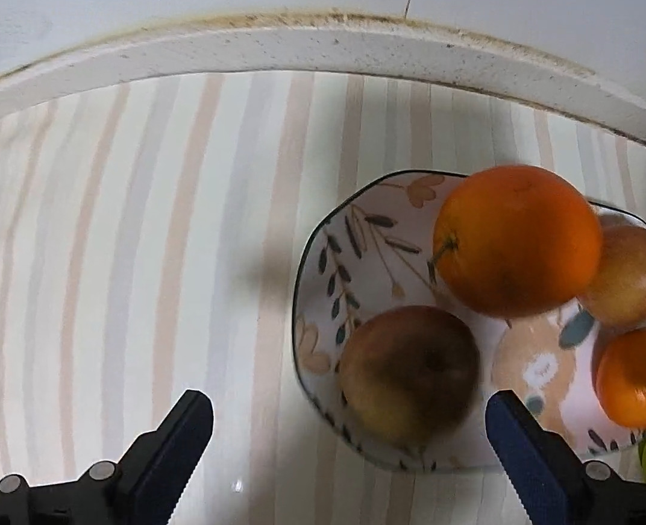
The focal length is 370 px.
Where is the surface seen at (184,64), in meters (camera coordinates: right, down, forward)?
(-0.100, -0.142, 0.222)

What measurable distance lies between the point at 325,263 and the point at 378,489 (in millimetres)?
130

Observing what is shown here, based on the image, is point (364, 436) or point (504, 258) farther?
point (364, 436)

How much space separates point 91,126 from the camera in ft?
0.748

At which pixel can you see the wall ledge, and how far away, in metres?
(320, 42), 0.204 metres

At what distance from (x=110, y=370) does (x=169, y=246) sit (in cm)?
8.6

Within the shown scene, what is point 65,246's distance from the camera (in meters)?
0.210

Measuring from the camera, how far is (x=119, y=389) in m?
0.191

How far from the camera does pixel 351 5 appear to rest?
0.600ft

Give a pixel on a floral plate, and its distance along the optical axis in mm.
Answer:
(344, 254), 188 mm

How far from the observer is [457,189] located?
152 mm

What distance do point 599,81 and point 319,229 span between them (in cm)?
23.1

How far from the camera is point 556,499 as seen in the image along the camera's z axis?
5.4 cm

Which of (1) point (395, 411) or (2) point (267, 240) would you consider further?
(2) point (267, 240)

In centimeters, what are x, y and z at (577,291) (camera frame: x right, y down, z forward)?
(11.1, 1.1, 13.4)

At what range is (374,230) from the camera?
0.630ft

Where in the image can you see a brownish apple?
(408,372)

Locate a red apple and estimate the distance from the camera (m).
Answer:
(631,275), 0.139 m

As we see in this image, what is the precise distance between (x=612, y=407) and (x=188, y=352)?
0.244 meters

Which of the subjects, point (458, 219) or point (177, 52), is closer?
point (458, 219)

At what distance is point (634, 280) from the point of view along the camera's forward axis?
0.455 feet
